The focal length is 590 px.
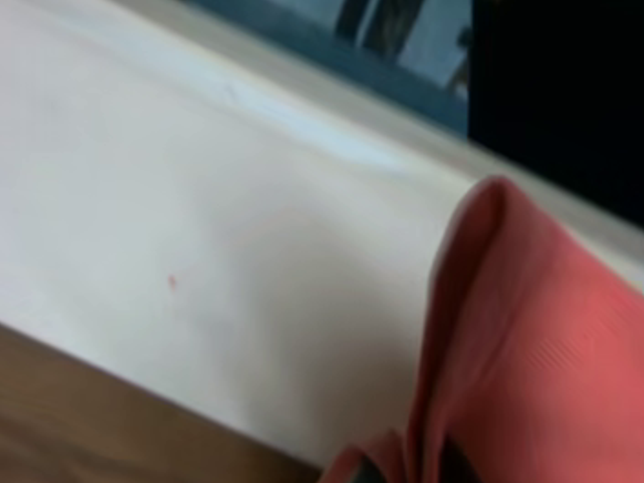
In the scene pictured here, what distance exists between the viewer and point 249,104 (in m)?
0.41

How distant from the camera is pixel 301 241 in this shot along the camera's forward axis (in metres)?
0.46

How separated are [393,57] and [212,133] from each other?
0.14 metres

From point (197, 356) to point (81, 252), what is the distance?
13.8cm

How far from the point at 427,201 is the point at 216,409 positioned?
1.142ft

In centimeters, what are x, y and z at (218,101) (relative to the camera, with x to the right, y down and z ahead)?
(-6.8, -9.5, 41.9)

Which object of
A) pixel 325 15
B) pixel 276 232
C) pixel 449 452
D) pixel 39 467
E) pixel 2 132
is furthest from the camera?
pixel 39 467

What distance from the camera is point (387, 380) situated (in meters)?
0.52

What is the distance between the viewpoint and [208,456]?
0.60m

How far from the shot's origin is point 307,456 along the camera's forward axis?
24.50 inches

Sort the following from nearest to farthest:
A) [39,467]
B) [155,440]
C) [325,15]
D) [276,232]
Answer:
[325,15], [276,232], [39,467], [155,440]

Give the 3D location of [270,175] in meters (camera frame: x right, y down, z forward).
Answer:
(-0.034, -0.047, 0.435)

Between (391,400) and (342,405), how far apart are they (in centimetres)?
5.2

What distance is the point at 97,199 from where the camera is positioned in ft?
1.66

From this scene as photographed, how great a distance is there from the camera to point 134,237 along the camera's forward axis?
1.693ft

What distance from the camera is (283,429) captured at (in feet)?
1.99

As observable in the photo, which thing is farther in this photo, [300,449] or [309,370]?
[300,449]

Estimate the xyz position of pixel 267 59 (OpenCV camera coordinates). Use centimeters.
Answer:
(-3.5, -12.3, 41.4)

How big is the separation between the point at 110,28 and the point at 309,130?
0.14 metres

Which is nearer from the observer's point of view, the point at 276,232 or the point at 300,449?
the point at 276,232

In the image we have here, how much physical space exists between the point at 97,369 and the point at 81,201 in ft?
0.69

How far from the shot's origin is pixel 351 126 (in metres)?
0.40

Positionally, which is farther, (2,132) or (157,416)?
(157,416)
